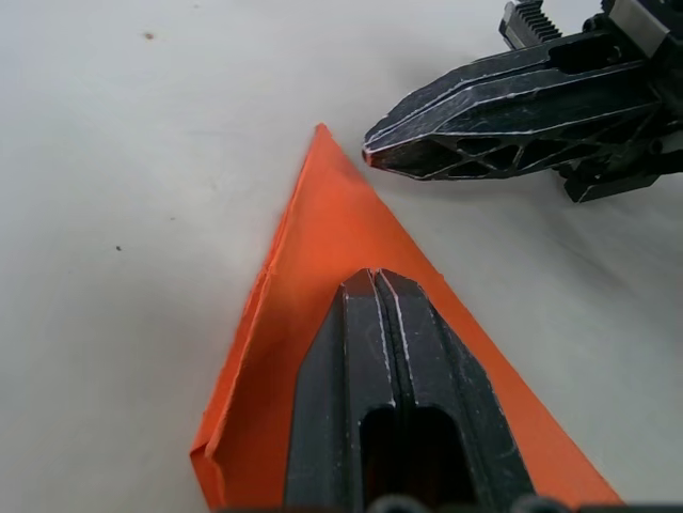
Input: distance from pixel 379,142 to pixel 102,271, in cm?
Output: Approx. 7.5 centimeters.
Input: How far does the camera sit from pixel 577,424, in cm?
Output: Approx. 9.9 centimeters.
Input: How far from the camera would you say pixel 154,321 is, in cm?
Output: Approx. 9.1 centimeters.
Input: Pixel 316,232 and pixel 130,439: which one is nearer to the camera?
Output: Pixel 130,439.
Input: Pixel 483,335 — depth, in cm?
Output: Approx. 10.8 centimeters.
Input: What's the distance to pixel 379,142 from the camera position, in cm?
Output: Approx. 11.3 centimeters.
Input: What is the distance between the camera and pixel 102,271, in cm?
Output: Approx. 9.4 centimeters.
